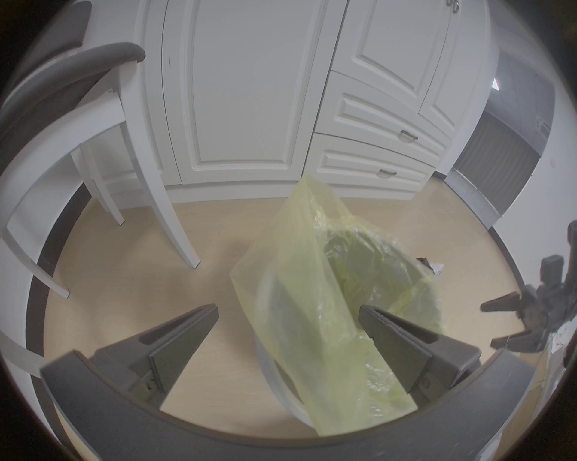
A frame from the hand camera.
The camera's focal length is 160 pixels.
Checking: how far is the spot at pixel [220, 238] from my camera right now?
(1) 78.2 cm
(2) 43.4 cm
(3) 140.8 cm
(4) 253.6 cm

(2)

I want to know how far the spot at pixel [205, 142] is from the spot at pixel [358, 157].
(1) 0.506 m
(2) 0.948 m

(1)

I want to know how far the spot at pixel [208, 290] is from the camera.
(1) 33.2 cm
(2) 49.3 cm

(1)

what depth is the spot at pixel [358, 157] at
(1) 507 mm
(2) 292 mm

(1)

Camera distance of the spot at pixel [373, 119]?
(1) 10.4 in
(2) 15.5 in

(2)

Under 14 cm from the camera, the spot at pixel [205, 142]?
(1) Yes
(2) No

(2)

